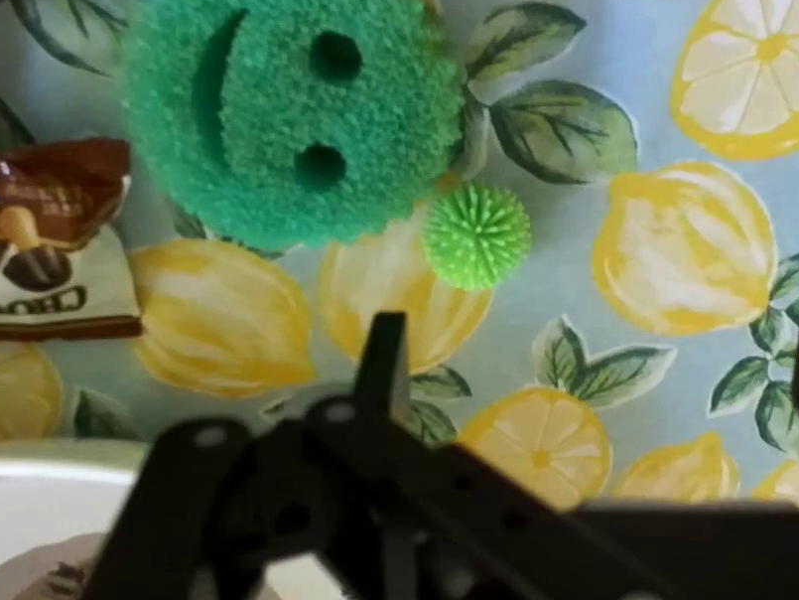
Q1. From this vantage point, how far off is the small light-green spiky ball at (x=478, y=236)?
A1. around 24.6 cm

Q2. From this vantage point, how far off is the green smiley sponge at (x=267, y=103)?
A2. around 21.3 cm

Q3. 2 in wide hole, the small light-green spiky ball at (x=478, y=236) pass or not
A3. yes

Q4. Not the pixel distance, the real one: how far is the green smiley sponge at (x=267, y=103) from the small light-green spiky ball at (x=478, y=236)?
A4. around 8.0 cm

